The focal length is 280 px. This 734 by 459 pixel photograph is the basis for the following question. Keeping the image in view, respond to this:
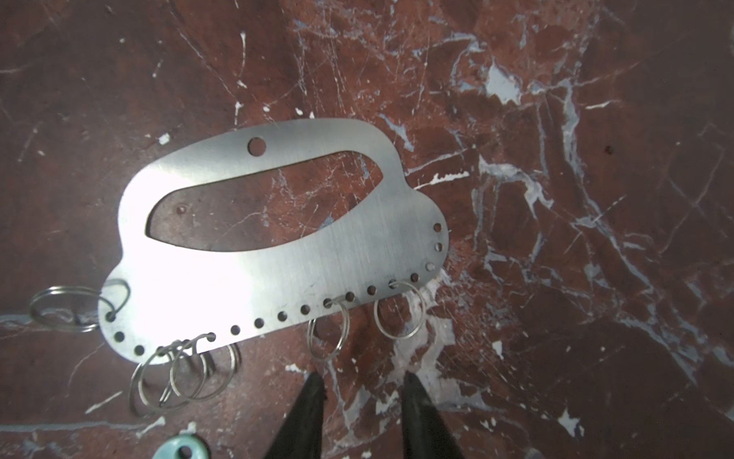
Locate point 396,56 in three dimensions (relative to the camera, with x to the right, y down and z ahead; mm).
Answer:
(14, -77, 131)

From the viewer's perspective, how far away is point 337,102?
12.7cm

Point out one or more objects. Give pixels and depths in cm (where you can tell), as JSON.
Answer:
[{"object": "keyring", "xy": [346, 322]}, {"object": "pale-tag key", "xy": [180, 453], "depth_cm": 11.4}]

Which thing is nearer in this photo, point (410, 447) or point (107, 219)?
point (410, 447)

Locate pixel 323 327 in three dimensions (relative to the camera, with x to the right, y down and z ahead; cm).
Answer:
(-2.0, 4.1, 12.4)

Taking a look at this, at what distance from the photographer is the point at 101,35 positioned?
0.115 m

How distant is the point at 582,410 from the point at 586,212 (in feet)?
0.298

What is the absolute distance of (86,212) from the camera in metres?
0.113

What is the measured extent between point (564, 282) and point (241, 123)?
0.170 metres

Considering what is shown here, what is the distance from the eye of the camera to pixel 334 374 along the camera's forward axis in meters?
0.124

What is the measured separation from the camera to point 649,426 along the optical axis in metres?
0.143

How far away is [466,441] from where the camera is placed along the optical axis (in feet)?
0.430

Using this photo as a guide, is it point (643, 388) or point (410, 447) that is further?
point (643, 388)

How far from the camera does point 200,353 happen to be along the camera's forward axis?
0.381ft

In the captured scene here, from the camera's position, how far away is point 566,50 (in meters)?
0.143

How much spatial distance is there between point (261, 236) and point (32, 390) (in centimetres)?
10.8

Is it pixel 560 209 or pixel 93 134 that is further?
pixel 560 209

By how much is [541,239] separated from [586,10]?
4.50 inches
